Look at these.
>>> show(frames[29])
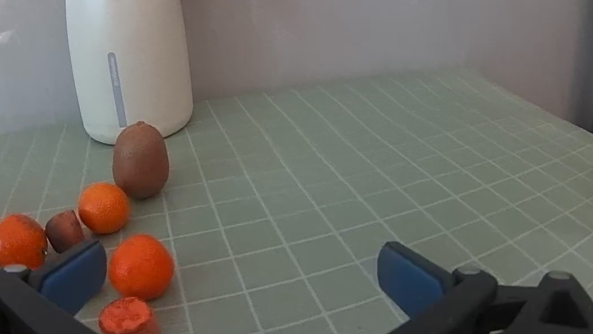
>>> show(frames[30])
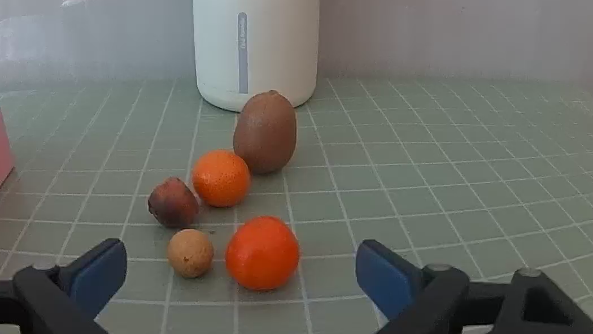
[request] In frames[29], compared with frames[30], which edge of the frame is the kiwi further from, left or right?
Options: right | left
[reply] right
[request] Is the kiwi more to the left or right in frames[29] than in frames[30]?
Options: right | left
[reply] left
